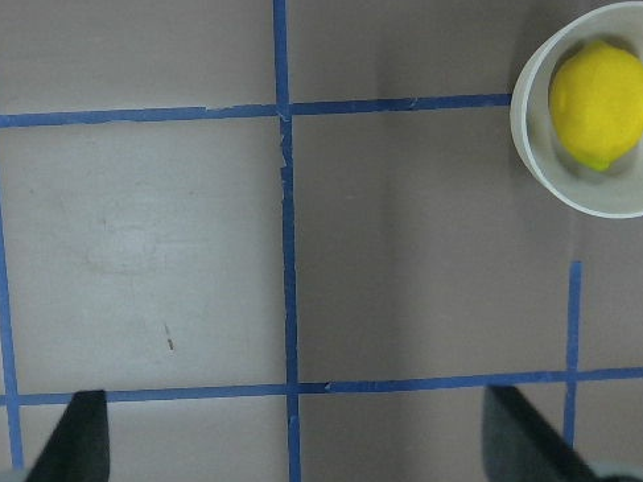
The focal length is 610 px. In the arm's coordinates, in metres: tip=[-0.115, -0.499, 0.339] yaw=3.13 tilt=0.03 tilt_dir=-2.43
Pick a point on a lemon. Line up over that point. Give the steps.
Lemon: pixel (600, 104)
Going straight down, the gripper lands at: (253, 211)
Error right in the image ~ 0.248 m
Error up in the image ~ 0.081 m
Image right, in the arm's axes = (cos(yaw), sin(yaw)) = (cos(3.13), sin(3.13)) = (-1.000, 0.012)
Image up, in the arm's axes = (-sin(yaw), cos(yaw)) = (-0.012, -1.000)
Move = error right * image right + error up * image up = 0.248 * (-1.000, 0.012) + 0.081 * (-0.012, -1.000) = (-0.249, -0.078) m
Target = tip + move = (-0.115, -0.499) + (-0.249, -0.078) = (-0.364, -0.577) m
Distance to move = sqrt((-0.249)**2 + (-0.078)**2) = 0.261 m
Lined up to begin with (within 0.02 m)? 0.261 >= 0.02, so no
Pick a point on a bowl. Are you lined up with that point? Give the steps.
Bowl: pixel (531, 160)
Going straight down, the gripper lands at: (253, 211)
Error right in the image ~ 0.197 m
Error up in the image ~ 0.042 m
Image right, in the arm's axes = (cos(yaw), sin(yaw)) = (cos(3.13), sin(3.13)) = (-1.000, 0.012)
Image up, in the arm's axes = (-sin(yaw), cos(yaw)) = (-0.012, -1.000)
Move = error right * image right + error up * image up = 0.197 * (-1.000, 0.012) + 0.042 * (-0.012, -1.000) = (-0.198, -0.040) m
Target = tip + move = (-0.115, -0.499) + (-0.198, -0.040) = (-0.313, -0.539) m
Distance to move = sqrt((-0.198)**2 + (-0.040)**2) = 0.202 m
Lined up (within 0.02 m)? 0.202 >= 0.02, so no
